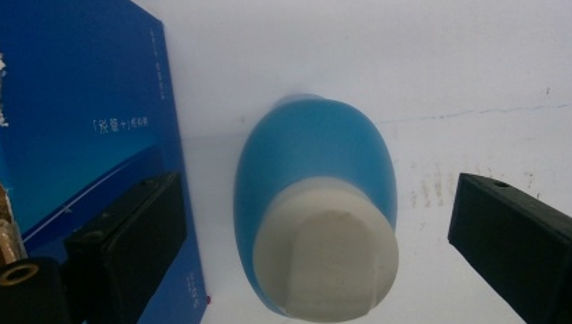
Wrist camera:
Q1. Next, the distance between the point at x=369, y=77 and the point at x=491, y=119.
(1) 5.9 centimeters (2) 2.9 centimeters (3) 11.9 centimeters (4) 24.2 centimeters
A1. 3

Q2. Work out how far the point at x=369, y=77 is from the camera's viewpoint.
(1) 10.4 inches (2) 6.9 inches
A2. 1

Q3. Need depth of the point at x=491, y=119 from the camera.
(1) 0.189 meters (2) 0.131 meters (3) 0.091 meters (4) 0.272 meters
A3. 4

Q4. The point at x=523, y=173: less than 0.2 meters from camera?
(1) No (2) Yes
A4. 1

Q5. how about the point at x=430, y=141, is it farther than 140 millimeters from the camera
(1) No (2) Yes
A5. 2

